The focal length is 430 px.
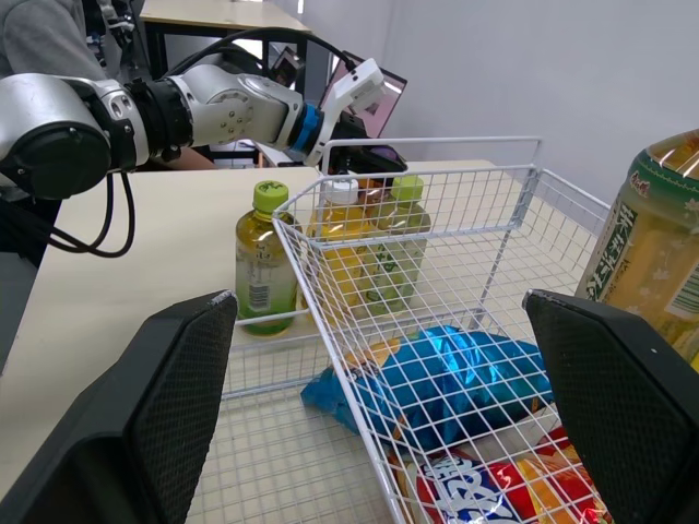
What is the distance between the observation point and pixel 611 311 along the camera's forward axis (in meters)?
0.08

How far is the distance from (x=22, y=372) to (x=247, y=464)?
0.21m

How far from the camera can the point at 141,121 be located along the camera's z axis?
0.31 metres

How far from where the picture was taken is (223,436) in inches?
12.84

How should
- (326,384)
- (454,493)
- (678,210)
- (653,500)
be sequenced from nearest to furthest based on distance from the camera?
1. (653,500)
2. (678,210)
3. (454,493)
4. (326,384)

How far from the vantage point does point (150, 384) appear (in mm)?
61

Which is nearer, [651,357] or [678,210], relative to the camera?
[651,357]

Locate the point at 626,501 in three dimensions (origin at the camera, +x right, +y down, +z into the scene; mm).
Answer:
(44, 39, 68)

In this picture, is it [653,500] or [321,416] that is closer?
[653,500]

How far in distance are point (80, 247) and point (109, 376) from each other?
0.34m

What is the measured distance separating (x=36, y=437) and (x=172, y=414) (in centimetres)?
33.6

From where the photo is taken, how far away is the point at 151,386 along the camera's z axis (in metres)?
0.06

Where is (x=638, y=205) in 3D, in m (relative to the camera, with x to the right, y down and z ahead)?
(0.125, -0.025, 0.184)

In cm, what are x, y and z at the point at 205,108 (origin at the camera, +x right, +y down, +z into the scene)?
(-11.6, -12.3, 33.9)

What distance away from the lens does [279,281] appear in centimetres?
37.7

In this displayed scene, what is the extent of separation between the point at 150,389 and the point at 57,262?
1.641 ft

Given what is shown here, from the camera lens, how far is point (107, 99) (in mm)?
293

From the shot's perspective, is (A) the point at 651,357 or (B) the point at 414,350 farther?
(B) the point at 414,350

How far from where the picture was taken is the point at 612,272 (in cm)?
20.1

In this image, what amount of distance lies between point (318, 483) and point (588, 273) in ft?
0.74

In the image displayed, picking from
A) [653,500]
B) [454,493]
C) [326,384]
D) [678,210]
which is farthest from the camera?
[326,384]

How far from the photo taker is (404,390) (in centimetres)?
26.5
